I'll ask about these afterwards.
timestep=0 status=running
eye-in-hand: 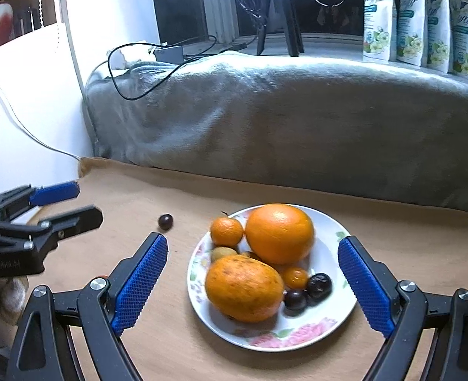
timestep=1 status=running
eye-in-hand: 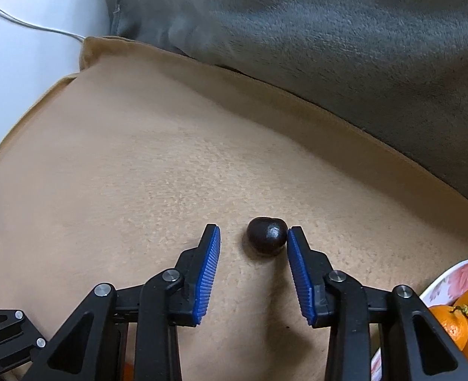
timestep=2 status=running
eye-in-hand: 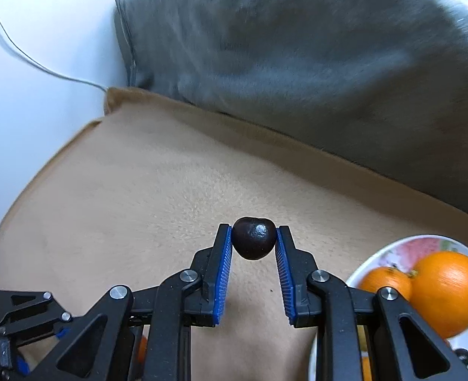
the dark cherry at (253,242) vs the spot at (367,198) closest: the dark cherry at (253,242)
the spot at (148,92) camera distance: 12.4 inches
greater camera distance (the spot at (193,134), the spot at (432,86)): the spot at (193,134)
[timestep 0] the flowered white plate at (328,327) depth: 6.3 inches
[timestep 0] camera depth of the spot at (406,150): 8.5 inches
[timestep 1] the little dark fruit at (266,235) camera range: 4.8 inches
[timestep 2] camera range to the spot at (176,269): 7.5 inches
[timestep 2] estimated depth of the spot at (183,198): 9.0 inches
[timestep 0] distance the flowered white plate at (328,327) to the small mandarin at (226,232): 5.5 inches
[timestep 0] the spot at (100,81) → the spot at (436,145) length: 24.6 inches
